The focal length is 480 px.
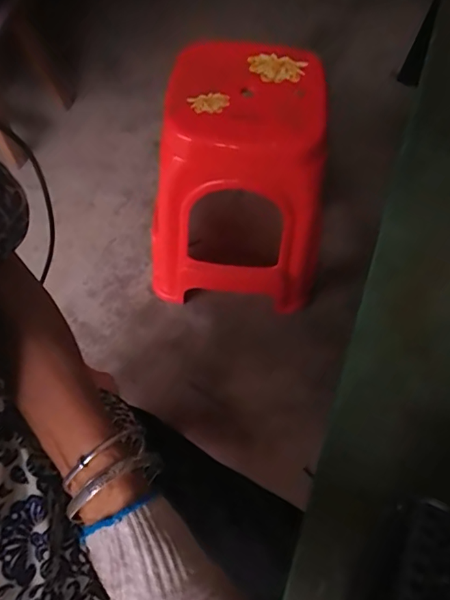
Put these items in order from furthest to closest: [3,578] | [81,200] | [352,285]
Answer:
[81,200] → [352,285] → [3,578]

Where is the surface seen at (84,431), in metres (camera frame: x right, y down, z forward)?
(-0.089, 0.084, 0.306)

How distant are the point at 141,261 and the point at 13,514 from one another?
91.6 cm

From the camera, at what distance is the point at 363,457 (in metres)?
0.437

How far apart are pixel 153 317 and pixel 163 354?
0.099 meters

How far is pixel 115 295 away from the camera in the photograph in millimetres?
1187

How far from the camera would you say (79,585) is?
0.397m

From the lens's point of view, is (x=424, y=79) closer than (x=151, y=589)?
No

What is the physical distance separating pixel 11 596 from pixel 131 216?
109.3 cm

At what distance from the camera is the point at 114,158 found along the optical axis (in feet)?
4.960

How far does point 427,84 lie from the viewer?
780mm

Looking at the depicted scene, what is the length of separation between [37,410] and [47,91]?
143.6 cm

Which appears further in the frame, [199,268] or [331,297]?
[331,297]

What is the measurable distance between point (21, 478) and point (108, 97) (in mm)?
1474

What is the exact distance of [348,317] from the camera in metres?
1.147

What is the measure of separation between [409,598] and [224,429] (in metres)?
0.772

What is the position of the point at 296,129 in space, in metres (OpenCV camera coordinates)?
(0.124, -0.293, 0.830)

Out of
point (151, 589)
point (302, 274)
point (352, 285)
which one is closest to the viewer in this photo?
point (151, 589)

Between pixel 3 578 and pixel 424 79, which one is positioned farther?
pixel 424 79

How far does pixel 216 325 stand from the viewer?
1.101 meters

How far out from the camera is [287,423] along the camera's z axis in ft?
3.314

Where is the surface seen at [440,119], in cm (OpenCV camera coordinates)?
(36.3, -30.4, 81.0)

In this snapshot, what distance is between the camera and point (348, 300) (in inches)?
47.12
